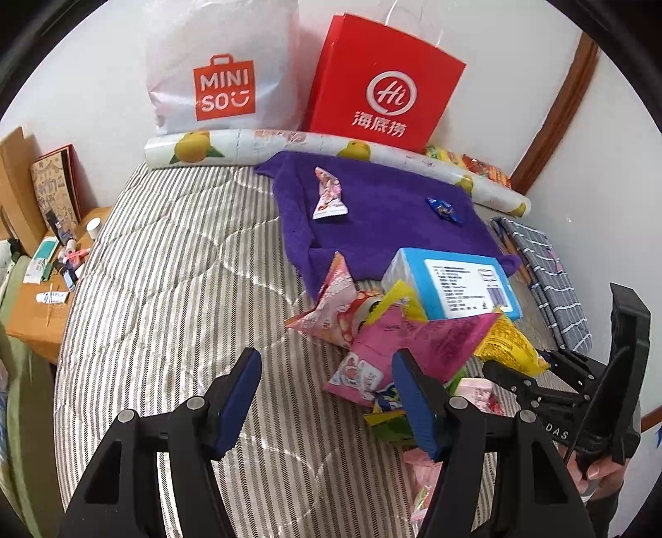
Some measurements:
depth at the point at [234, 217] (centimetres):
28.5
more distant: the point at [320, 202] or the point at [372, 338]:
point at [320, 202]
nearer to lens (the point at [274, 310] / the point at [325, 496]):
point at [325, 496]
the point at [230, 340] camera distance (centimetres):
20.5
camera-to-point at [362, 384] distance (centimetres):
16.7
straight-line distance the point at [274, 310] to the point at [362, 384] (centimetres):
10.8
